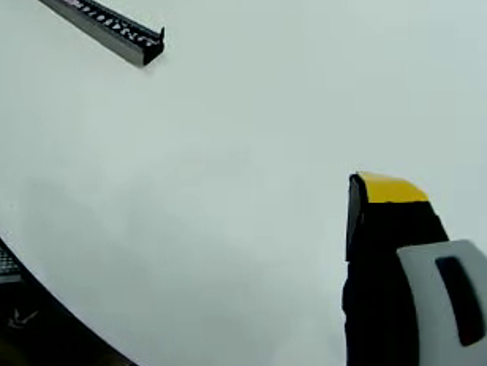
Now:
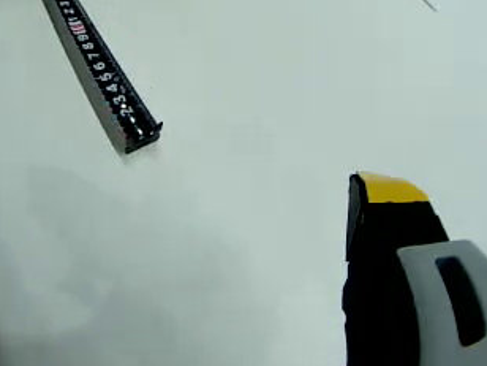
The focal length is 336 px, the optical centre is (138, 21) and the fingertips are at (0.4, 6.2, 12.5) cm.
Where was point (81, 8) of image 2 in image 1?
out of view
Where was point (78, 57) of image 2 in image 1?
[80, 20]
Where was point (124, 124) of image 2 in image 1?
[135, 43]
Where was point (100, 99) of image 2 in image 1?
[107, 38]
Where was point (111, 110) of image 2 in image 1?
[122, 39]
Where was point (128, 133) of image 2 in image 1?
[141, 47]
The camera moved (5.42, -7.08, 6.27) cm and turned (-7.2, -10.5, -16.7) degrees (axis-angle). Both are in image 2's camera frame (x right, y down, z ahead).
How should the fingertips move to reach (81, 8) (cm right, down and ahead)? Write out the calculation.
Same point in image 1: out of view, so can't triangulate
Depth ≈ 26.8 cm
Right of the camera = (x − centre x) × depth ÷ focal length = (81 − 138) × 26.8 ÷ 336 = -4.5 cm
Down from the camera = (y − centre y) × depth ÷ focal length = (8 − 21) × 26.8 ÷ 336 = -1.0 cm
From the fingertips = (right, down, depth) − fingertips = (-4.5, -1.0, 26.8) − (0.4, 6.2, 12.5) = (-4.9, -7.2, 14.3) cm
Between the fingers? no
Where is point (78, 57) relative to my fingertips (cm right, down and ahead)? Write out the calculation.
Same point in image 1: (80, 20)
Lens distortion: small
Without the rotation = (80, 20) rotated by (7.2, 10.5, 16.7) degrees = (150, -29)
Shift in y = -29 − 57 = -86 px
Pixels from centre = -29 − 21 = -50 px
Depth = (focal length × move down − pixels from centre × move ahead) ÷ shift = (336 × (-7.08) − (-50) × 6.27) ÷ (-86) = (-2378.88 − (-313.5)) ÷ (-86) = -2065.38 ÷ (-86) = 24.0 cm
Right of the camera ≈ -4.4 cm
Down from the camera ≈ 2.7 cm
From the fingertips = (right, down, depth) − fingertips = (-4.4, 2.7, 24.0) − (0.4, 6.2, 12.5) = (-4.8, -3.5, 11.5) cm
Between the fingers? no
